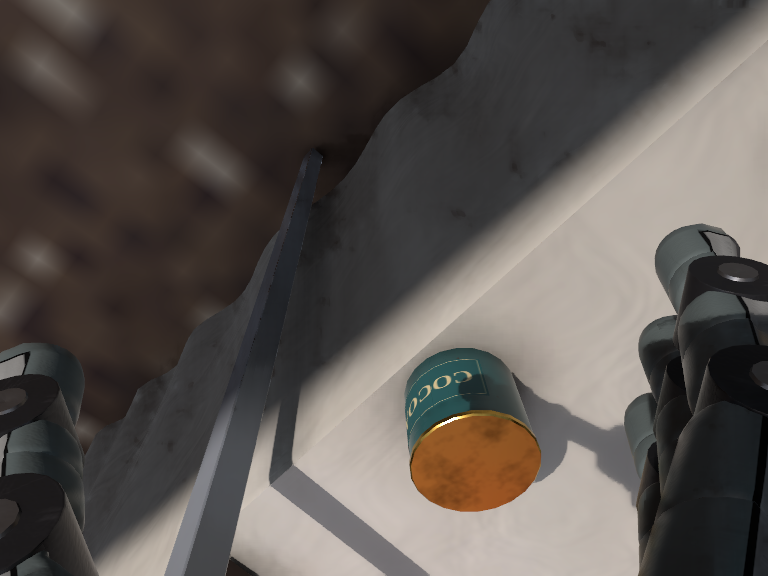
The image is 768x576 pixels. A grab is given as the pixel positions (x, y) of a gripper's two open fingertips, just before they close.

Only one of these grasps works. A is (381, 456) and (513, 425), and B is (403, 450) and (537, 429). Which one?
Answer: B

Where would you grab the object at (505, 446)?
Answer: [[401, 445], [536, 418]]

